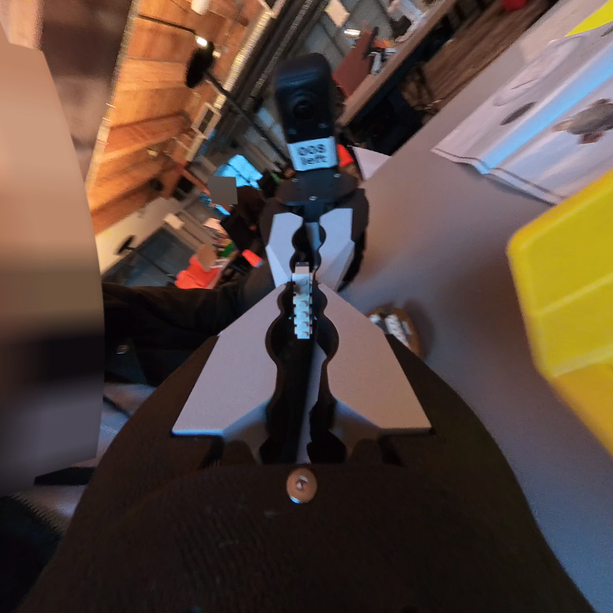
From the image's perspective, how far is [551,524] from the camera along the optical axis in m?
0.103

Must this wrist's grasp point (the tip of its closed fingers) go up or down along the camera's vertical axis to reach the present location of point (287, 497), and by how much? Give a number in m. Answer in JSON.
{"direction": "down", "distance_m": 0.049}

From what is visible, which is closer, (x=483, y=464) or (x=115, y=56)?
(x=483, y=464)

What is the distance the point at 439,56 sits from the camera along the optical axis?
405.7cm

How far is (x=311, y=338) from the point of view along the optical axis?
32.7 cm

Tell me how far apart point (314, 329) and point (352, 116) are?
4.852 feet

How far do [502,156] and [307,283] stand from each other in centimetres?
27.7

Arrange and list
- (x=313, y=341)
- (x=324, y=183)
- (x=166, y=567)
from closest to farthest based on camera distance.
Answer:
(x=166, y=567), (x=324, y=183), (x=313, y=341)

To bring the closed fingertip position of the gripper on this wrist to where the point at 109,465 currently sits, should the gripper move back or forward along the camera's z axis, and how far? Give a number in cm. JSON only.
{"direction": "back", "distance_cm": 9.6}

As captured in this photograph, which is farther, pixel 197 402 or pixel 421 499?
pixel 197 402

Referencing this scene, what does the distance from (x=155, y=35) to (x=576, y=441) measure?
5.973m

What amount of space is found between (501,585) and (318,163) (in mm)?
267

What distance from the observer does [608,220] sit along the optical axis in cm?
6.5

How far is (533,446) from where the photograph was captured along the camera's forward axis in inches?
4.74

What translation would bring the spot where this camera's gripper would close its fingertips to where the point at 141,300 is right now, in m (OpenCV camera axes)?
(-0.244, 0.004, 0.229)

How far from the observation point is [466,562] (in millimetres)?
41

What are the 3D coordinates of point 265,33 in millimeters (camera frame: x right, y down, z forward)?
(-756, -5025, 4737)

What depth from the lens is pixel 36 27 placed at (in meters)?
2.101

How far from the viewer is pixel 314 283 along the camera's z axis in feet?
0.424

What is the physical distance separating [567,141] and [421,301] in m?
0.175

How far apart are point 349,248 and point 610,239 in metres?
0.128

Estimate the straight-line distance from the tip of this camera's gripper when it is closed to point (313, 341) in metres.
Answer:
0.187

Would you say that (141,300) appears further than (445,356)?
Yes

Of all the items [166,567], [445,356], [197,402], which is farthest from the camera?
[445,356]

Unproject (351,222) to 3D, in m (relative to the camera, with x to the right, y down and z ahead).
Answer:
(0.035, -0.065, 0.198)

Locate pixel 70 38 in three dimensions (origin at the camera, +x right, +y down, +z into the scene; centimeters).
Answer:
(-200.9, -227.5, 218.5)

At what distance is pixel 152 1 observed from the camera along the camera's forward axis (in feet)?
11.111
